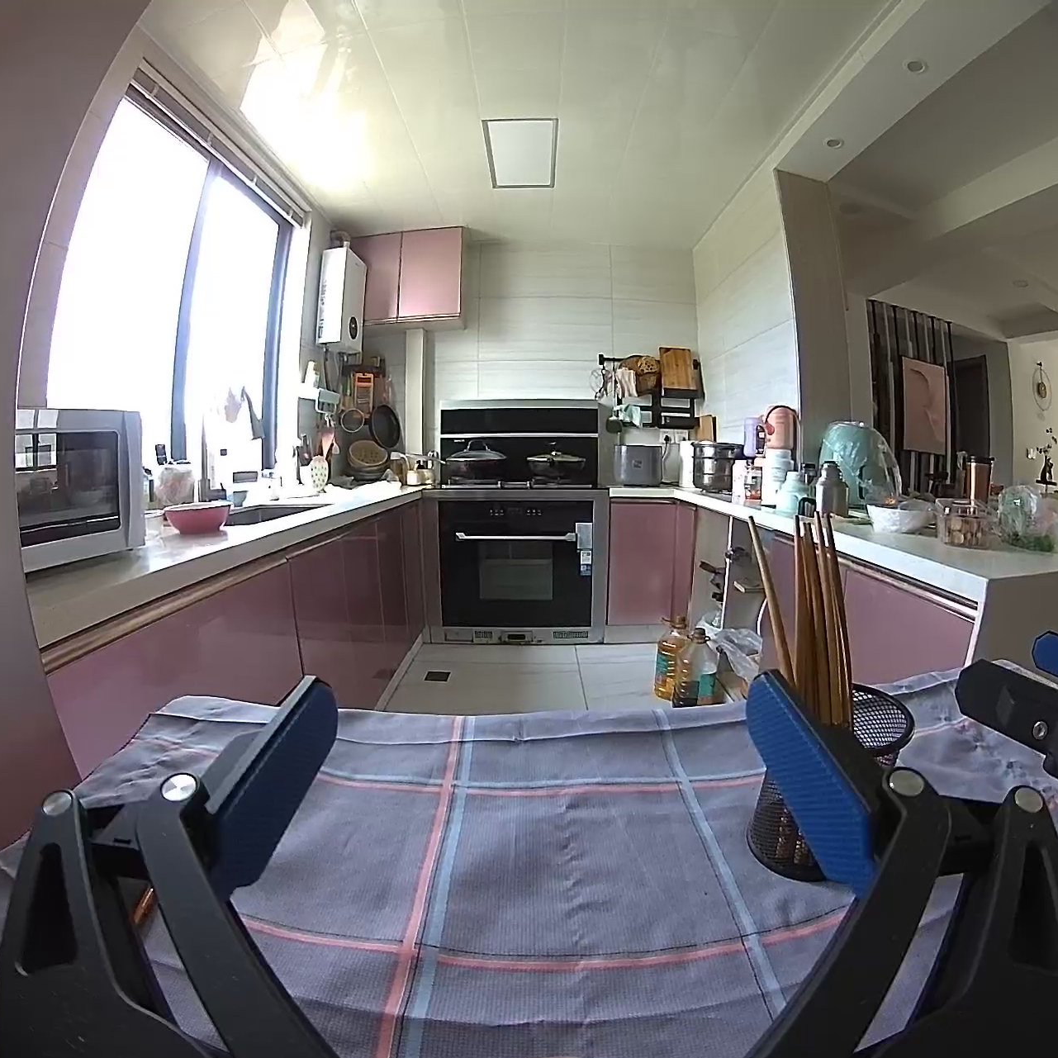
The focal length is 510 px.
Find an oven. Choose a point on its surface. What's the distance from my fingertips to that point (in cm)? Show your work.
Where the fingertips would meet: pixel (539, 666), depth ≈ 13.1 cm
Oven: pixel (516, 561), depth ≈ 244.7 cm
Ahead = object depth - fingertip depth = 244.7 - 13.1 = 231.6 cm
Right of the fingertips ≈ -11.4 cm
Down from the fingertips ≈ 9.6 cm
Straight-line distance = √(ahead² + right² + down²) = √(231.6² + (-11.4)² + 9.6²) = 232.1 cm
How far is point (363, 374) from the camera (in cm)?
264.1
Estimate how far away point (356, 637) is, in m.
1.496
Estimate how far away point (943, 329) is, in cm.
288.1
